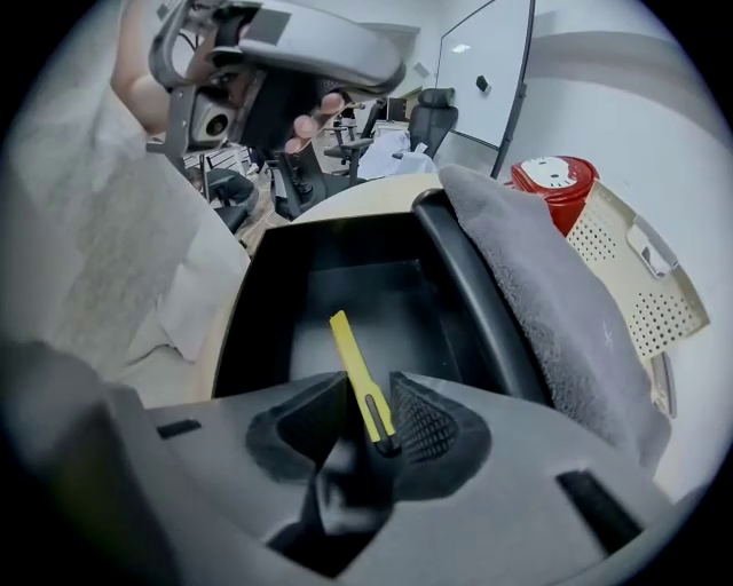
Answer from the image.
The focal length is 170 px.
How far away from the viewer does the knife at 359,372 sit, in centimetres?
around 10.8 centimetres
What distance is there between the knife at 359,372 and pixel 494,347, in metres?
around 0.081 metres
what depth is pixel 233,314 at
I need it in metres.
around 0.082 metres
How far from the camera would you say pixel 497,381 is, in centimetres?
around 6.2 centimetres
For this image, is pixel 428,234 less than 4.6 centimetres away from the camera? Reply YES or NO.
NO
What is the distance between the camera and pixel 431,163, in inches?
around 37.1 inches
